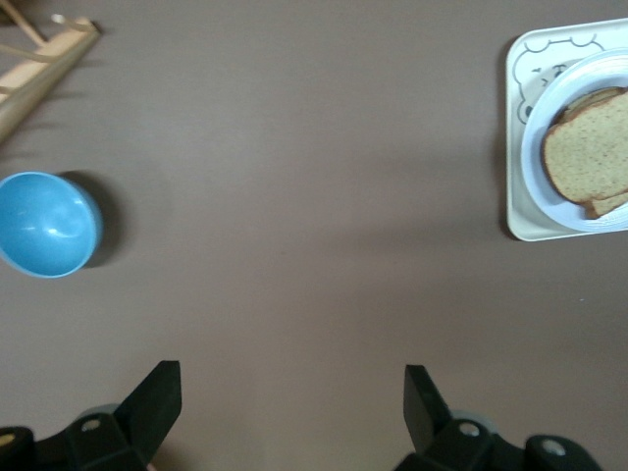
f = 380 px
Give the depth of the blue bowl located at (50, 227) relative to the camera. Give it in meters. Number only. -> 0.511
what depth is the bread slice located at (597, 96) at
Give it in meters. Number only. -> 0.459
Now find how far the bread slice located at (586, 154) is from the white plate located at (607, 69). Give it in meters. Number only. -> 0.115
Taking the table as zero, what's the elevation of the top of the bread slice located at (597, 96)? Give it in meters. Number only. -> 0.040
